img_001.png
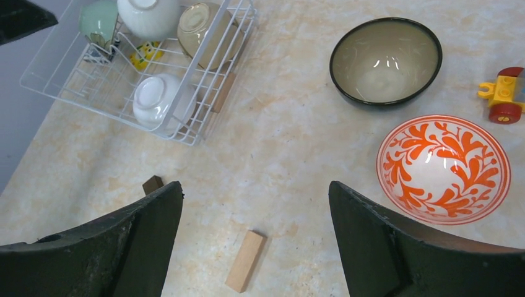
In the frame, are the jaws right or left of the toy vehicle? left
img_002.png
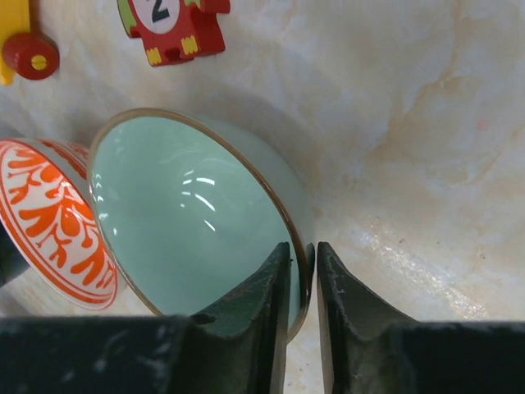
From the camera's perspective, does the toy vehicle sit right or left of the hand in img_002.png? left
